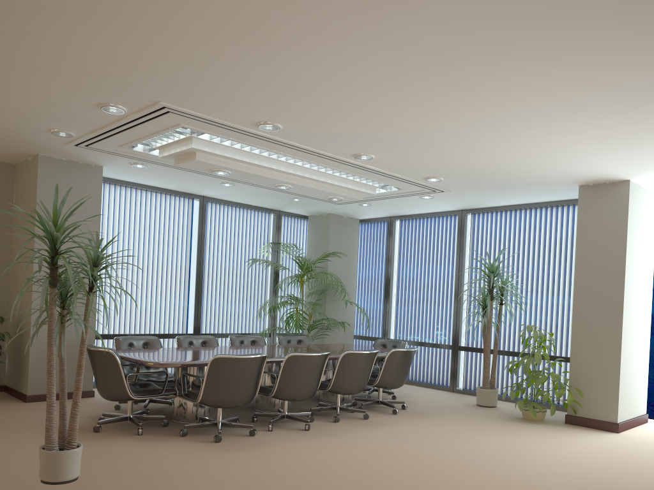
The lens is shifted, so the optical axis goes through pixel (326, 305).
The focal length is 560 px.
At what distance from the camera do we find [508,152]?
583cm

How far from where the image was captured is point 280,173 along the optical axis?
22.4 ft

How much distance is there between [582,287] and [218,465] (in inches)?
198

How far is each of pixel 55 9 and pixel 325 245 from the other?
735 centimetres

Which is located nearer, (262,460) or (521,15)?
(521,15)

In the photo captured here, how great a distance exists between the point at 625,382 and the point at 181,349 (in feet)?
17.8

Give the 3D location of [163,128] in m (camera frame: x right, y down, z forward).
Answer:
(-1.62, -1.74, 5.57)

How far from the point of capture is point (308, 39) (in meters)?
3.52

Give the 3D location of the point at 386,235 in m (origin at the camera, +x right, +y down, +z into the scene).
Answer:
(1.12, -1.33, 10.71)

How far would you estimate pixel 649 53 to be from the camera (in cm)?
349

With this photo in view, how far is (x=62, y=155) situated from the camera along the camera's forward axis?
22.6ft

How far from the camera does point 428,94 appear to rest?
4328 mm

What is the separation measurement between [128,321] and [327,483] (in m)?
5.27

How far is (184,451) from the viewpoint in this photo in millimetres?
5064

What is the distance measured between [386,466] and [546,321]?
4652 mm

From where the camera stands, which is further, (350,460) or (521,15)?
(350,460)

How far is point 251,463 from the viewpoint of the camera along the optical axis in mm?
4792

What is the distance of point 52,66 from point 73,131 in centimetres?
176

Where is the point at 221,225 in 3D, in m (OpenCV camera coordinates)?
(-1.80, -1.36, 9.65)

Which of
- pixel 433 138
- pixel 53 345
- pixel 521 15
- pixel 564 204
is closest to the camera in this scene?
pixel 521 15

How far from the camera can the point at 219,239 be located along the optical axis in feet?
31.5

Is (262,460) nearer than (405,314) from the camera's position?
Yes

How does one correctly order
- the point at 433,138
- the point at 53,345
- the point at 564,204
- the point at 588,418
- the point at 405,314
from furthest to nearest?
1. the point at 405,314
2. the point at 564,204
3. the point at 588,418
4. the point at 433,138
5. the point at 53,345
